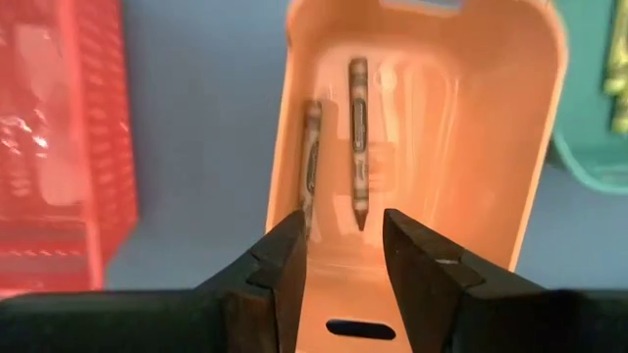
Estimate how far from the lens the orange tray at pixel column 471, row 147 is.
15.8 cm

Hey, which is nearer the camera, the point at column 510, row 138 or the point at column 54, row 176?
the point at column 510, row 138

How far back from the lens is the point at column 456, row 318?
6.3 cm

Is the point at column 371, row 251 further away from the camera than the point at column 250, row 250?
yes

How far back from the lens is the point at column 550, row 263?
19.4 cm

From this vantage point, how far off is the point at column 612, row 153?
17.0 cm

